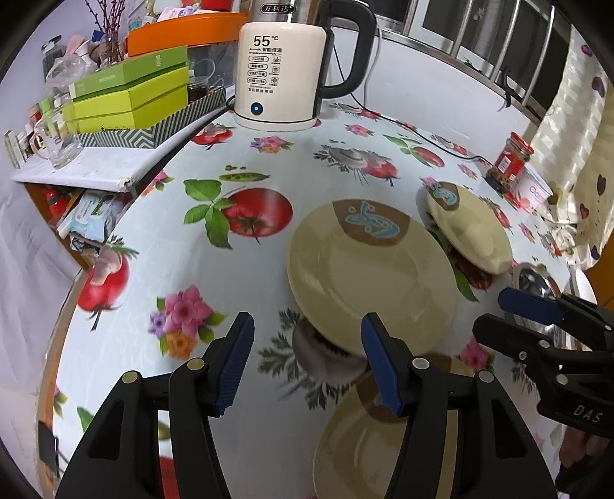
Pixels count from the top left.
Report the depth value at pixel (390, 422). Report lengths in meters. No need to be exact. 0.12 meters
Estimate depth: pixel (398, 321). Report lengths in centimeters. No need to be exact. 17 centimeters
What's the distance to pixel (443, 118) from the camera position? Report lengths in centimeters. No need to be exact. 49 centimeters
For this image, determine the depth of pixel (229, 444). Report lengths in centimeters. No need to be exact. 11 centimeters
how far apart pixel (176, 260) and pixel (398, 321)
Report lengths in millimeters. 183 millimeters
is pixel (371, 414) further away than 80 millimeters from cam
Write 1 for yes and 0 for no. 1
